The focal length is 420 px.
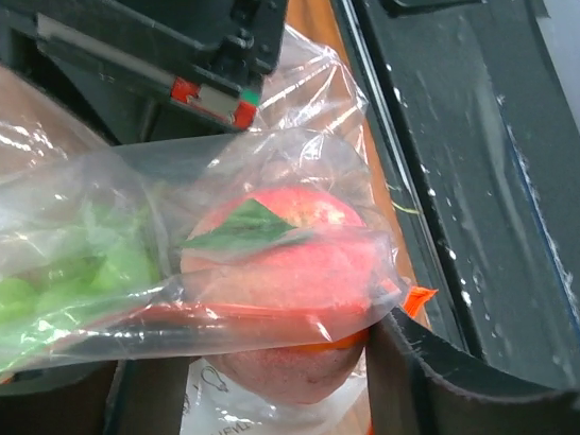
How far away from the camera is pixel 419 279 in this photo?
209 mm

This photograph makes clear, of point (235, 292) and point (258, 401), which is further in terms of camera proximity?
point (258, 401)

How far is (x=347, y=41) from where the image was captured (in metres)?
0.227

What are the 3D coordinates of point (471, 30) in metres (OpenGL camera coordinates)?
(0.107, 0.111, -0.241)

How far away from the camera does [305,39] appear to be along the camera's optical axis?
0.218 m

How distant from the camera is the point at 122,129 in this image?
0.143 meters

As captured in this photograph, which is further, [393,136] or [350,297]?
[393,136]

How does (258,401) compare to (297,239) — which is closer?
(297,239)

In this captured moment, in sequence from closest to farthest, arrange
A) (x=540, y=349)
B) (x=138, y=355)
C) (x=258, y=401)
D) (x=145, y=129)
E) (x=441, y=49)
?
(x=138, y=355) → (x=145, y=129) → (x=258, y=401) → (x=540, y=349) → (x=441, y=49)

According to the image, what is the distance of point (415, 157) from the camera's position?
22.0 cm

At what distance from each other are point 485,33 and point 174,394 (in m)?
0.253

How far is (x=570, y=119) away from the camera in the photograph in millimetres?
246

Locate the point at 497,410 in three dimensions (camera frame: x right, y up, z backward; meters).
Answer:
(0.022, -0.021, -0.043)

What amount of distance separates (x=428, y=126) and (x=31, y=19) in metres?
0.187

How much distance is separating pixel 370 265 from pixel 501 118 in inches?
6.77

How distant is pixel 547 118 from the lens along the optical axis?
0.242 m

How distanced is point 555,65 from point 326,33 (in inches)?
5.80

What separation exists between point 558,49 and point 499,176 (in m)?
0.101

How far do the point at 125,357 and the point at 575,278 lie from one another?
0.240m

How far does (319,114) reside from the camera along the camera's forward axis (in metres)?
0.205

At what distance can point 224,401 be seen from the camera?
174mm

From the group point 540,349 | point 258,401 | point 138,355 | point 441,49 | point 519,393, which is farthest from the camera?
point 441,49

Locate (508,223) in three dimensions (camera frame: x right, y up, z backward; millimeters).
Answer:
(120, -3, -223)
